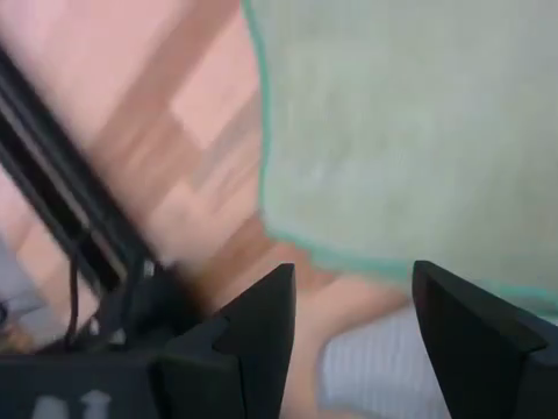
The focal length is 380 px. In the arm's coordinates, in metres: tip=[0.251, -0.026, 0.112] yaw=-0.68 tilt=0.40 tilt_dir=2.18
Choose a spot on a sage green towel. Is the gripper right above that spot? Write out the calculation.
Sage green towel: pixel (472, 116)
Spot straight below the gripper: (415, 198)
Offset right in the picture ≈ 0.027 m
Offset up in the picture ≈ 0.046 m
Picture right, in the arm's axes = (cos(yaw), sin(yaw)) = (cos(-0.68), sin(-0.68)) = (0.778, -0.629)
Picture up, in the arm's axes = (-sin(yaw), cos(yaw)) = (0.629, 0.778)
Move = offset right · picture right + offset up · picture up = 0.027 · (0.778, -0.629) + 0.046 · (0.629, 0.778) = (0.050, 0.019) m
New position = tip + move = (0.251, -0.026) + (0.050, 0.019) = (0.301, -0.007) m
Distance to move = √(0.050² + 0.019²) = 0.053 m
Lined up (within 0.02 m)? 0.053 ≥ 0.02, so no
